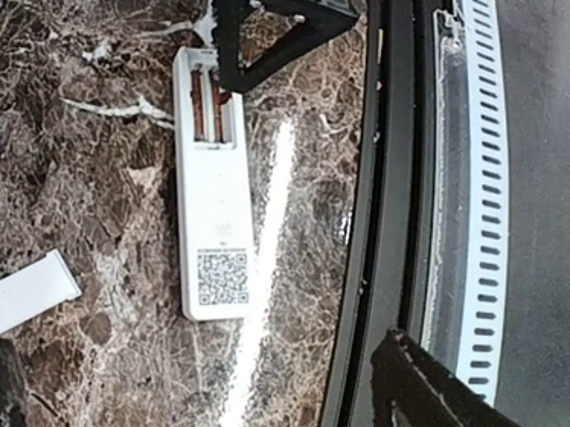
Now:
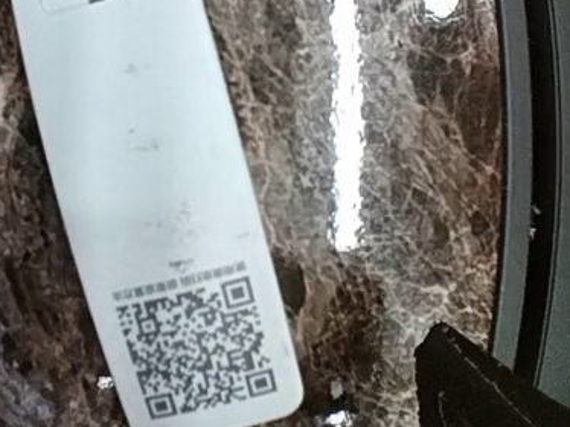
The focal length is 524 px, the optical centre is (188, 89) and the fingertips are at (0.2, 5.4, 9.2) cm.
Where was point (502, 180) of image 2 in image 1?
[347, 257]
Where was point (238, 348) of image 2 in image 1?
[237, 280]
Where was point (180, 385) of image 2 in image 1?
[213, 291]
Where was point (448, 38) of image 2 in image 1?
[331, 197]
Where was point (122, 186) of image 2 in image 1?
[209, 212]
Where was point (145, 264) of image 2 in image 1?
[211, 241]
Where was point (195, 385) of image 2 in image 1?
[219, 292]
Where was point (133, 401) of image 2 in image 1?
[194, 295]
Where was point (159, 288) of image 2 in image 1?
[214, 250]
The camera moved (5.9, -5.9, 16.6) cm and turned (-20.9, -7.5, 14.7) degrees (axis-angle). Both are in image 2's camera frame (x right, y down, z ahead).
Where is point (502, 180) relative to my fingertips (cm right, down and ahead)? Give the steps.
Match in image 1: (347, 257)
Lens distortion: large, but it mostly cancels out here
With the camera's turn undone = (347, 257) rotated by (20.9, 7.5, -14.7) degrees = (433, 11)
Disparity in y = 11 − 180 = -169 px
Pixels from centre = 11 − 89 = -78 px
Depth = (focal length × move down − pixels from centre × move ahead) / disparity = (524 × (-5.9) − (-78) × 16.6) / (-169) = (-3091.6 − (-1294.8)) / (-169) = -1796.8 / (-169) = 10.6 cm
Right of the camera ≈ 7.3 cm
Down from the camera ≈ 2.2 cm
From the fingertips = (right, down, depth) − fingertips = (7.3, 2.2, 10.6) − (0.2, 5.4, 9.2) = (7.1, -3.2, 1.4) cm
Between the fingers? no
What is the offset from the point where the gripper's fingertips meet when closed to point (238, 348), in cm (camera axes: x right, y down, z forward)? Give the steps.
Match in image 1: (237, 280)
Lens distortion: large, but it mostly cancels out here
With the camera's turn undone = (237, 280) rotated by (20.9, 7.5, -14.7) degrees = (324, 58)
Disparity in y = 58 − 348 = -290 px
Pixels from centre = 58 − 89 = -31 px
Depth = (focal length × move down − pixels from centre × move ahead) / disparity = (524 × (-5.9) − (-31) × 16.6) / (-290) = (-3091.6 − (-514.6)) / (-290) = -2577 / (-290) = 8.9 cm
Right of the camera ≈ 0.9 cm
Down from the camera ≈ 4.8 cm
From the fingertips = (right, down, depth) − fingertips = (0.9, 4.8, 8.9) − (0.2, 5.4, 9.2) = (0.7, -0.6, -0.3) cm
Between the fingers? yes
